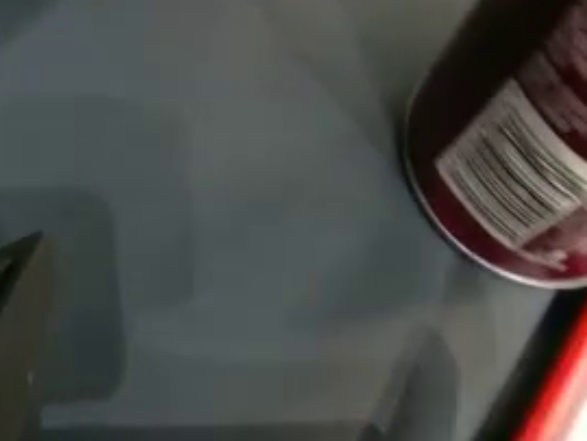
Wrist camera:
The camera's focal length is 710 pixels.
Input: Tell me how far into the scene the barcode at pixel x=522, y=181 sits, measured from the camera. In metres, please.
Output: 0.134 m or so.
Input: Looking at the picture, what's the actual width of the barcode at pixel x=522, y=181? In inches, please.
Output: My estimate is 0.9 in.
